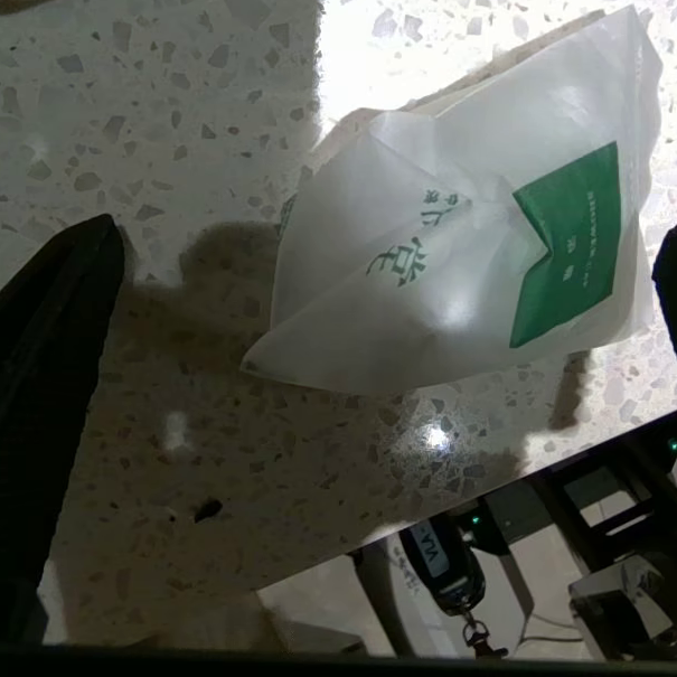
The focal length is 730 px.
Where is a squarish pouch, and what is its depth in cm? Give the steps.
Pixel: (477, 240)
Opposite edges: (405, 109), (516, 365)
Size in the image = sqrt((516 - 405)**2 + (365 - 109)**2) = 279 px
True size ~ 4.8 cm
Distance = focal length * true size / size in the image = 730 * 4.8 / 279 = 12.6 cm
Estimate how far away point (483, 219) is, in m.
0.117
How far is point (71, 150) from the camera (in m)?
0.133
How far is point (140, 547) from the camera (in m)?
0.157
